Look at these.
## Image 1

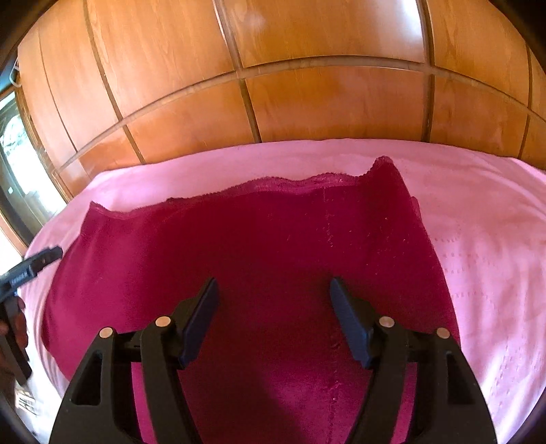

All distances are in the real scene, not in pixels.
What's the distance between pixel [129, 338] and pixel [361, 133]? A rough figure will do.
About 476 mm
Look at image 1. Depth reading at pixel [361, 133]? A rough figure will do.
About 385 mm
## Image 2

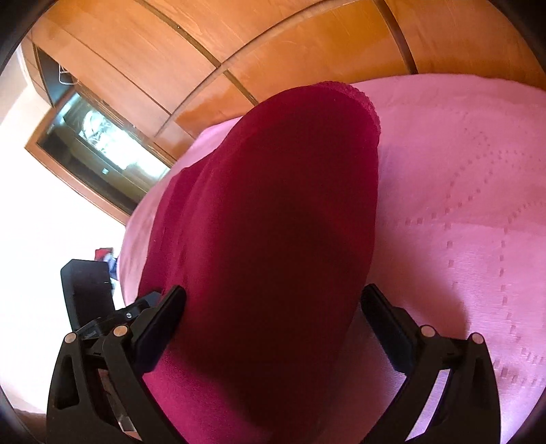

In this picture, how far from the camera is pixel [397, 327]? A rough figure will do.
About 66 mm
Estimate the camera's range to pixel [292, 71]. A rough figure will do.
About 341 mm
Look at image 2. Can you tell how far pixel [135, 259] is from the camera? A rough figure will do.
About 396 mm
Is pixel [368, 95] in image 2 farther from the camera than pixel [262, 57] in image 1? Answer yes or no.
No
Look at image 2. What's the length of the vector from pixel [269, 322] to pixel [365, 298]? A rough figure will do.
About 53 mm
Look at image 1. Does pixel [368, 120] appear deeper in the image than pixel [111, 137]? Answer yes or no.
No
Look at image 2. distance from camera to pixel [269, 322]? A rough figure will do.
About 83 mm
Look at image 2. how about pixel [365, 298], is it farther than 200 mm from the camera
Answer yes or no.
No
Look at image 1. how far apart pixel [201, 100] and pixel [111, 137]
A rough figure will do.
About 376 mm
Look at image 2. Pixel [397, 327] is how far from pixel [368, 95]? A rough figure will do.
About 289 mm
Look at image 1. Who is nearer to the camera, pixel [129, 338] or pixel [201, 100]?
Pixel [129, 338]
